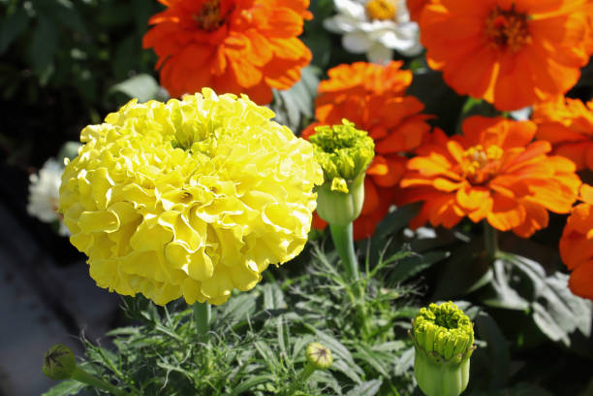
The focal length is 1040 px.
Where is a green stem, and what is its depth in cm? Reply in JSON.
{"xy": [346, 249], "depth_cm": 32.4}
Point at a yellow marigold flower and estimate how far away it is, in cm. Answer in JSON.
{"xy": [188, 197], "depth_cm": 27.6}
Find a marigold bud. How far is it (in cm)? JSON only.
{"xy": [342, 170], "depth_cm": 30.3}
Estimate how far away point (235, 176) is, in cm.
27.3
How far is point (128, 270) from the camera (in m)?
0.268
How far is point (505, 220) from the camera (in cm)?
33.8
